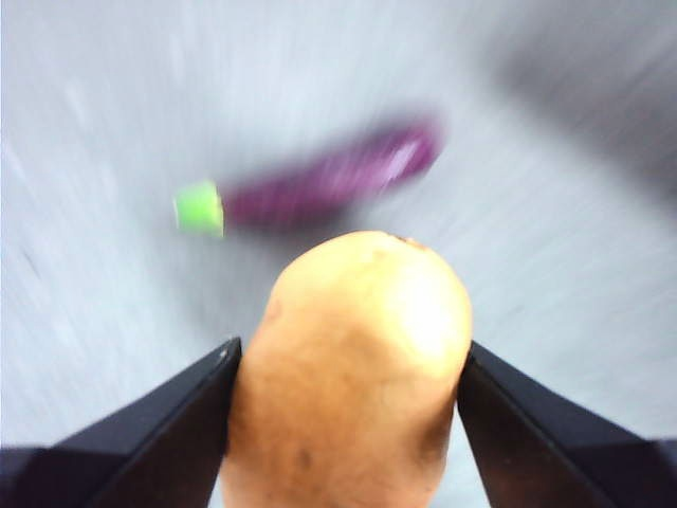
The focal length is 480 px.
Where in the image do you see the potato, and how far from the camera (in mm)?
(354, 370), 94 mm

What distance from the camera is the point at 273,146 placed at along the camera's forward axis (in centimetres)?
36.2

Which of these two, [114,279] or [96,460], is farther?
[114,279]

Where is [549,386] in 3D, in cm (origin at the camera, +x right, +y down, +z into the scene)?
(11.9, 7.8, 28.4)

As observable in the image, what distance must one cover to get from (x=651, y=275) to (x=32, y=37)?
20.64 inches

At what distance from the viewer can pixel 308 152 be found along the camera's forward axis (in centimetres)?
35.7

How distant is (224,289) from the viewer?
1.088 feet

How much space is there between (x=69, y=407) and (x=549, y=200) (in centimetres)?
34.7

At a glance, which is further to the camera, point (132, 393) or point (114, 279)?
point (114, 279)

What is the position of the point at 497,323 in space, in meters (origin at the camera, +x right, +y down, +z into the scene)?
(0.094, 0.043, 0.299)

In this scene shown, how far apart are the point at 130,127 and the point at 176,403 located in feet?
1.143

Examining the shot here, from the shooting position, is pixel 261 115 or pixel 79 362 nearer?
pixel 79 362

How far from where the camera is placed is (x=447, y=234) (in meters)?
0.322

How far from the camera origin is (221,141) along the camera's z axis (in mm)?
370

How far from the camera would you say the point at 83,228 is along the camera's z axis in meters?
0.362

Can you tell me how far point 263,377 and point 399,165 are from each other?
0.735 ft

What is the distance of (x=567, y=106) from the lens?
1.092ft

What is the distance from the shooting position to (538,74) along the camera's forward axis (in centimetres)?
34.3
